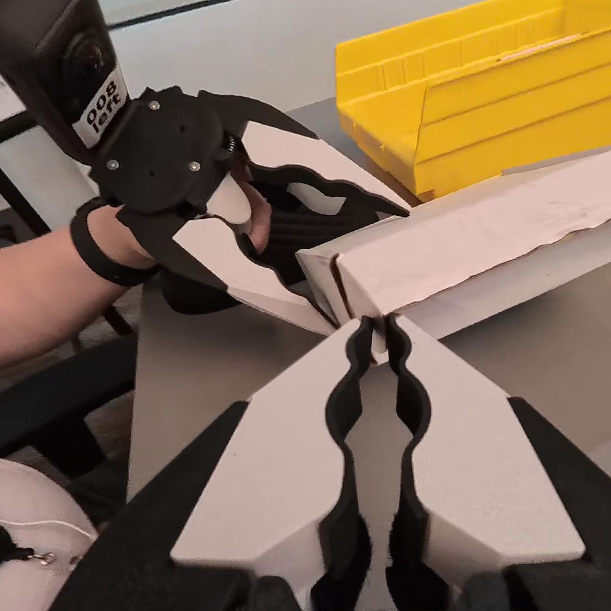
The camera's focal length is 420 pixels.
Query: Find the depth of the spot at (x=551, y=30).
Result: It's roughly 47.8 centimeters from the lens.
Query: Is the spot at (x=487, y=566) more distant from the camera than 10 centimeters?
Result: no
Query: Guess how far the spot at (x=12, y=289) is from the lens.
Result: I'd say 39.6 centimeters.
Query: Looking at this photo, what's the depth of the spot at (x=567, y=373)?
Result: That's 20.0 centimeters.
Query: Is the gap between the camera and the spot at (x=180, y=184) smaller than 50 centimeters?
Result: yes
